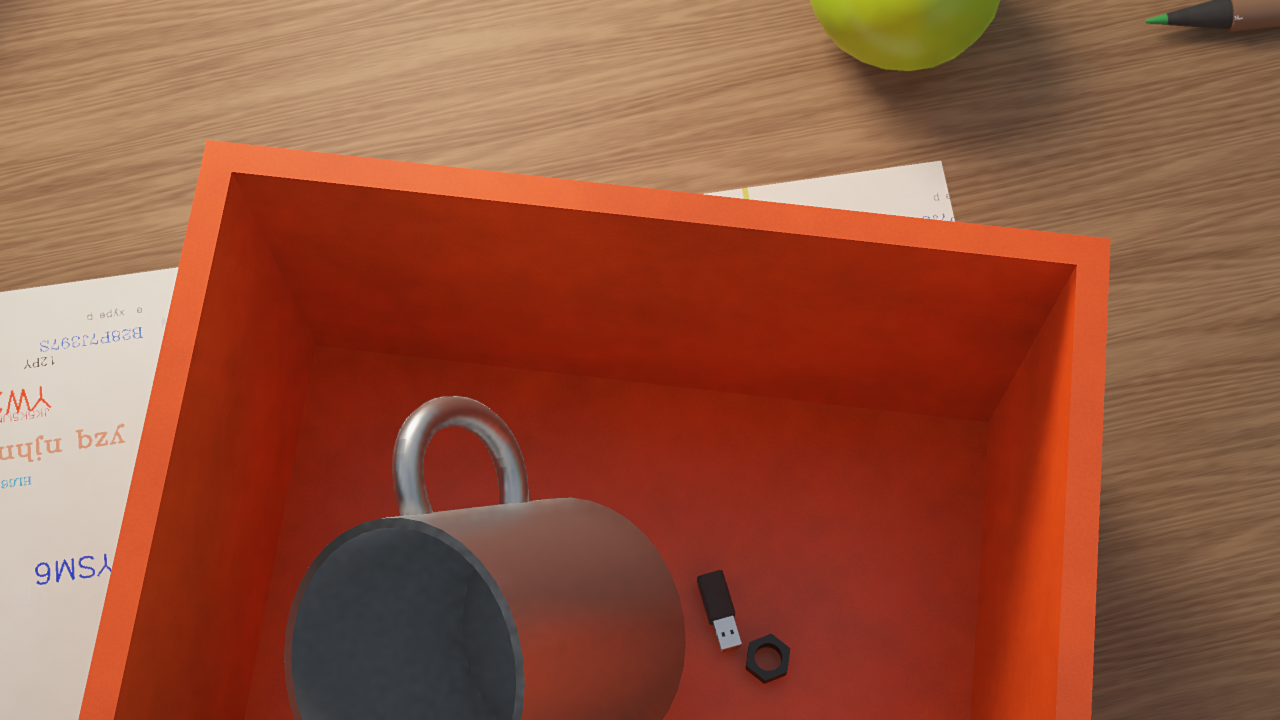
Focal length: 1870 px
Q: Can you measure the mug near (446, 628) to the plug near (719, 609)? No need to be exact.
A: about 123 millimeters
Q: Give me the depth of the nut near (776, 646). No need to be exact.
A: about 726 millimeters
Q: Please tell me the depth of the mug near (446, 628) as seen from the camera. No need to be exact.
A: about 653 millimeters
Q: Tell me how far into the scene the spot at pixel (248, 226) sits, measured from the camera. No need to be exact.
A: about 649 millimeters
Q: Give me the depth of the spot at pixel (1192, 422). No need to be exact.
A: about 767 millimeters
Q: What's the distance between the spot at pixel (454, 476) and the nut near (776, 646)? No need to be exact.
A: about 147 millimeters
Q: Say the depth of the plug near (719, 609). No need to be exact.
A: about 727 millimeters
